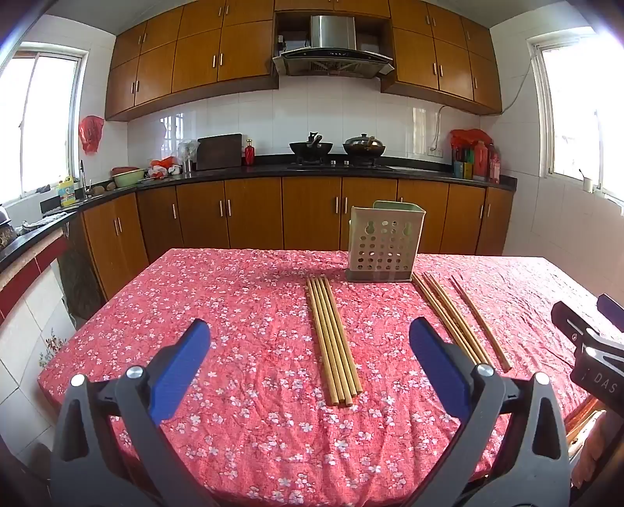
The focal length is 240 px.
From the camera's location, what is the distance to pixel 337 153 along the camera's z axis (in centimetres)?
192.8

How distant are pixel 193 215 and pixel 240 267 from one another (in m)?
1.28

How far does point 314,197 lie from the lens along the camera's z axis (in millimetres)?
1522

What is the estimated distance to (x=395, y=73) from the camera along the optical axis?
1.35 metres

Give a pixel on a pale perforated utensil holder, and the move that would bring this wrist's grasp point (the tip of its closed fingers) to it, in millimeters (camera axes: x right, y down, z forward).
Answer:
(382, 243), offset (129, -55, 288)

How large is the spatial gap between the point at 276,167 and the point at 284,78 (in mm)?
920

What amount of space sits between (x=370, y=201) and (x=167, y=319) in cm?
143.7

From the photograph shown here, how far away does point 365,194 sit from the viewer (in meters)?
1.52

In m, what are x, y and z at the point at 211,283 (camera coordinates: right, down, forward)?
(-0.196, 0.056, 0.442)

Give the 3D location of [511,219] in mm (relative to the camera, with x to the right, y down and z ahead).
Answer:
(1766, -308, 1550)

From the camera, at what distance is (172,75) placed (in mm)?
1266

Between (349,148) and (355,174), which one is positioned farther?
(349,148)

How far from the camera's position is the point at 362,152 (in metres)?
1.60

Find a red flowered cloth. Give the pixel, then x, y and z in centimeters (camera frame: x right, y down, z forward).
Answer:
[242, 312], at (-10.8, 9.1, 36.0)

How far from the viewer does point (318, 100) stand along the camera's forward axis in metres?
1.75

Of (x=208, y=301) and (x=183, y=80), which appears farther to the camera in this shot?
(x=183, y=80)

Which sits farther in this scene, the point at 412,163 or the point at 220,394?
the point at 412,163

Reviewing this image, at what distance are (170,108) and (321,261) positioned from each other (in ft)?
7.54

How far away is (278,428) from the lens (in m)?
0.19
